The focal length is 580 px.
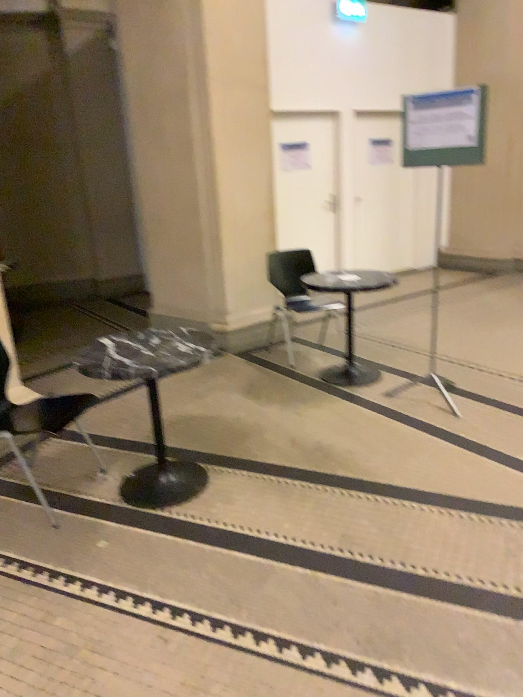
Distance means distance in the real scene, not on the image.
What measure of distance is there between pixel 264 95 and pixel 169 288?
1.75 metres

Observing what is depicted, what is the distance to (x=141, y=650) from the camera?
1.86 metres

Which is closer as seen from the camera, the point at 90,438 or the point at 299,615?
the point at 299,615

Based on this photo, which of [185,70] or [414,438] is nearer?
[414,438]

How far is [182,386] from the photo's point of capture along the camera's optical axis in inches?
160

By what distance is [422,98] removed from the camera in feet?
10.7

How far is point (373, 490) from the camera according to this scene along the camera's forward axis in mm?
2709

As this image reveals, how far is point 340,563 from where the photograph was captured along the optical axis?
221 cm

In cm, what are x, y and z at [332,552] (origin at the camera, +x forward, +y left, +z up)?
(228, -28, -83)

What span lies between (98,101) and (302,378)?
2.90 metres

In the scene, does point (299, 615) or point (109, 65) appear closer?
point (299, 615)

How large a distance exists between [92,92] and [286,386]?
2975mm

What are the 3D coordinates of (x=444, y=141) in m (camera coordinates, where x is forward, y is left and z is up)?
(3.25, -1.03, 1.12)

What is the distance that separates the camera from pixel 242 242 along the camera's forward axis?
4859mm

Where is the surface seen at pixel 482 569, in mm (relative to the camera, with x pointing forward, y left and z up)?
(2170, -831, -855)

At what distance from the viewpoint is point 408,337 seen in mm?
4934

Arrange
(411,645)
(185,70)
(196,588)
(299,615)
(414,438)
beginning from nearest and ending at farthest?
(411,645) < (299,615) < (196,588) < (414,438) < (185,70)

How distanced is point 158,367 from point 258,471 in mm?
777

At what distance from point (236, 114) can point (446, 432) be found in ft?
9.50

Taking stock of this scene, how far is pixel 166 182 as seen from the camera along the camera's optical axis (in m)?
4.66

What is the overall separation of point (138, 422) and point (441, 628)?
2113mm

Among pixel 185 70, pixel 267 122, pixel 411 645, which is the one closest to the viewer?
pixel 411 645

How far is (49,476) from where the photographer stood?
297 cm
